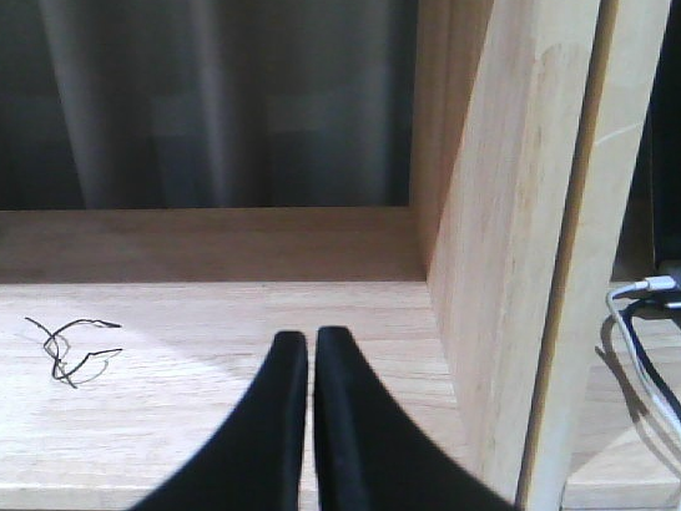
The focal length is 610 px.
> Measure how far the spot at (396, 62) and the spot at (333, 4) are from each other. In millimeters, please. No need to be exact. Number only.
78
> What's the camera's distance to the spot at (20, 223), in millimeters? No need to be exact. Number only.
514
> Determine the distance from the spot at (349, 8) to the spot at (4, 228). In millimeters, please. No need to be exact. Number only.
355
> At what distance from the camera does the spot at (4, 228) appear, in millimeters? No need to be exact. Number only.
508
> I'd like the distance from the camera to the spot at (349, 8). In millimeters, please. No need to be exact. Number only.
542
